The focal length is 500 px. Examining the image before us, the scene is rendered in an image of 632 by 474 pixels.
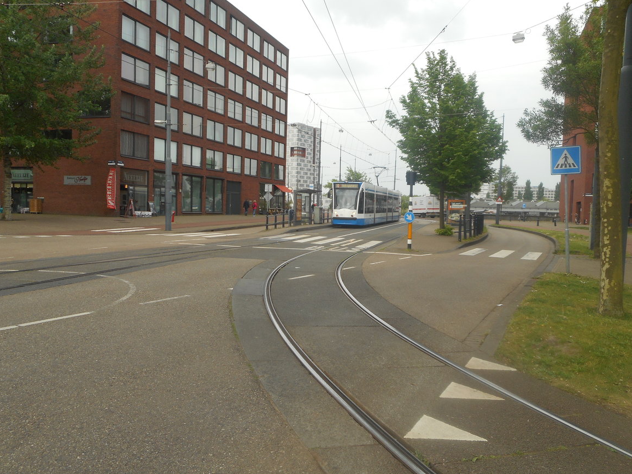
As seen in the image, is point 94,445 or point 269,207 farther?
point 269,207

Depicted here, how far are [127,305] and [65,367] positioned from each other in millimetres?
2837

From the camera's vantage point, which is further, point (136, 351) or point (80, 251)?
point (80, 251)

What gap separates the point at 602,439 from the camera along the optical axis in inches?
140

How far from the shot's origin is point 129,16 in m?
34.7

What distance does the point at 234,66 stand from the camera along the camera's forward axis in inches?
1930

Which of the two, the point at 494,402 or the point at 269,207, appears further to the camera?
the point at 269,207

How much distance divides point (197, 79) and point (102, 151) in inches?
485

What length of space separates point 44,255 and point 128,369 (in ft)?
35.4

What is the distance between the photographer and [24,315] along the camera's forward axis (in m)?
6.50

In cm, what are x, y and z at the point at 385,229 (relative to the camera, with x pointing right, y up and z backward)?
(463, 51, -3311)

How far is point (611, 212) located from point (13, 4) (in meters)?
23.3

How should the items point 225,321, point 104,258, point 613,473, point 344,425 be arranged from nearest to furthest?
point 613,473 → point 344,425 → point 225,321 → point 104,258

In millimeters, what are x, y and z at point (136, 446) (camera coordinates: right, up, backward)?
(-1139, -1332, -3180)

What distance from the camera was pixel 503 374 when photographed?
16.6 ft

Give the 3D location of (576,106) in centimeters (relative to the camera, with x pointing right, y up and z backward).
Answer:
(893, 448, -1706)

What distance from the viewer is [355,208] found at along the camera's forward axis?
32.2m

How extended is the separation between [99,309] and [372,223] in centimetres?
2913

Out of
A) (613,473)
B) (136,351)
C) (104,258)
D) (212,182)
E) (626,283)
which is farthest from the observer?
(212,182)

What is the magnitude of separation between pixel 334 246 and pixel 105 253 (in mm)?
8683

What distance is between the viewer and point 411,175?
2023 centimetres

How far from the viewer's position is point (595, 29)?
15.6 metres

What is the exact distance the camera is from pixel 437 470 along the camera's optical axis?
3.04 meters
